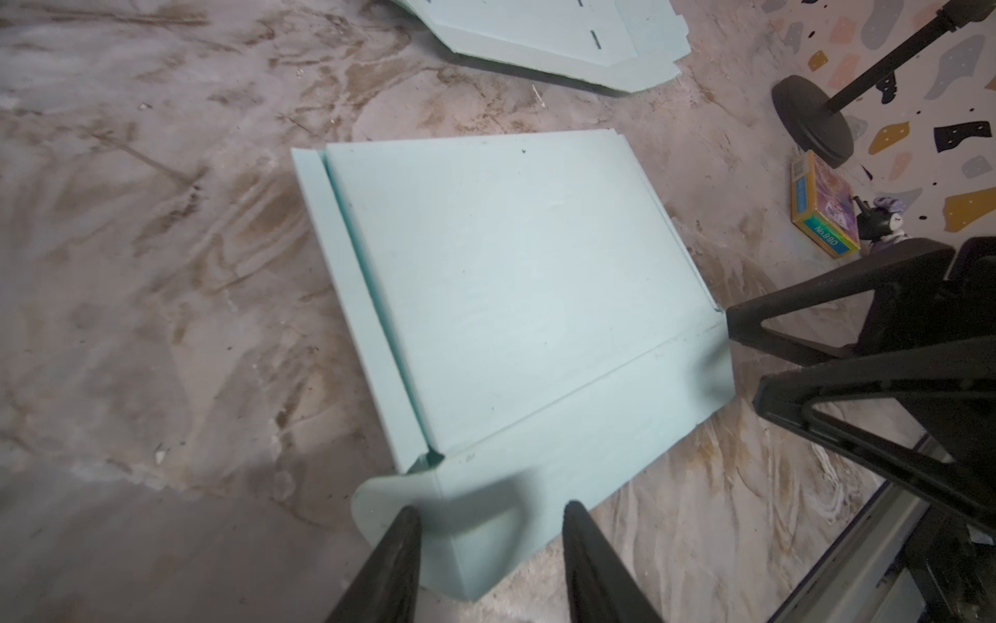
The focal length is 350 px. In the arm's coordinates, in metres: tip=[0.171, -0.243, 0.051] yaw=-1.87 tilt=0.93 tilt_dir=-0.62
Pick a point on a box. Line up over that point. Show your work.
Box: at (825, 217)
Where the gripper would land: (481, 528)
Gap right in the image ≈ 0.325 m
Gap up in the image ≈ 0.212 m
Image right, in the arm's axes = (cos(yaw), sin(yaw)) = (cos(-1.87), sin(-1.87)) = (-0.295, -0.956)
Image up, in the arm's axes = (-sin(yaw), cos(yaw)) = (0.956, -0.295)
Move = gap right * image right + gap up * image up = 0.325 * (-0.295, -0.956) + 0.212 * (0.956, -0.295) = (0.107, -0.373) m
Goal = tip + move = (0.171, -0.243) + (0.107, -0.373) = (0.278, -0.616) m
Distance to move = sqrt(0.107^2 + (-0.373)^2) = 0.388 m
Lined up to begin with (within 0.02 m)? 0.388 >= 0.02, so no
